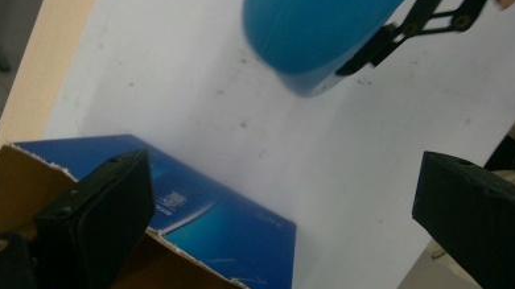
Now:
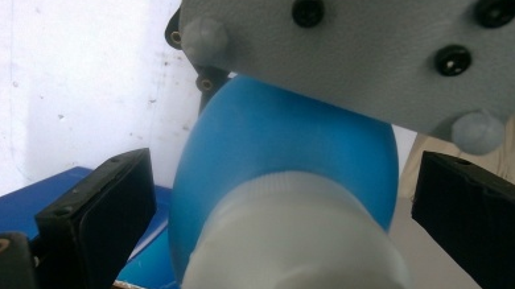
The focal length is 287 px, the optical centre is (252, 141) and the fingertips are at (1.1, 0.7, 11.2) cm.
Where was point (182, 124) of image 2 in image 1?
[242, 121]
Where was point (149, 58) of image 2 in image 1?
[229, 53]
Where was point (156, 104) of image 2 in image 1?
[223, 96]
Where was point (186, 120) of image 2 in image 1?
[246, 118]
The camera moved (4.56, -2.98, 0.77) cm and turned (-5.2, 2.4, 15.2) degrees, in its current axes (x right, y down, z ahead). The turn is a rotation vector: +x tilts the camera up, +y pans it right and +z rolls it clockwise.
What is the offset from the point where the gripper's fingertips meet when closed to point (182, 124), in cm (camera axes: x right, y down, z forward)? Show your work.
In image 1: (242, 121)
Lens distortion: small
With the camera's turn undone = (242, 121) rotated by (5.2, -2.4, -15.2) degrees = (221, 100)
Parallax in x = 221 − 182 = 39 px
Pixels from centre = 221 − 252 = -31 px
Depth = (focal length × move right − pixels from centre × move ahead) ÷ parallax = (287 × 4.56 − (-31) × 0.77) ÷ 39 = (1308.72 − (-23.87)) ÷ 39 = 1332.59 ÷ 39 = 34.2 cm
Right of the camera = (x − centre x) × depth ÷ focal length = (182 − 252) × 34.2 ÷ 287 = -8.3 cm
Down from the camera = (y − centre y) × depth ÷ focal length = (124 − 141) × 34.2 ÷ 287 = -2.0 cm
Offset = (right, down, depth) − fingertips = (-8.3, -2.0, 34.2) − (1.1, 0.7, 11.2) = (-9.4, -2.7, 23.0) cm
Would the fingertips close on that exact spot? no
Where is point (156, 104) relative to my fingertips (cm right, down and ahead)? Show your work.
In image 1: (223, 96)
Lens distortion: small
With the camera's turn undone = (223, 96) rotated by (5.2, -2.4, -15.2) degrees = (196, 80)
Parallax in x = 196 − 156 = 40 px
Pixels from centre = 196 − 252 = -56 px
Depth = (focal length × move right − pixels from centre × move ahead) ÷ parallax = (287 × 4.56 − (-56) × 0.77) ÷ 40 = (1308.72 − (-43.12)) ÷ 40 = 1351.84 ÷ 40 = 33.8 cm
Right of the camera = (x − centre x) × depth ÷ focal length = (156 − 252) × 33.8 ÷ 287 = -11.3 cm
Down from the camera = (y − centre y) × depth ÷ focal length = (104 − 141) × 33.8 ÷ 287 = -4.4 cm
Offset = (right, down, depth) − fingertips = (-11.3, -4.4, 33.8) − (1.1, 0.7, 11.2) = (-12.4, -5.1, 22.6) cm
Would the fingertips close on that exact spot? no
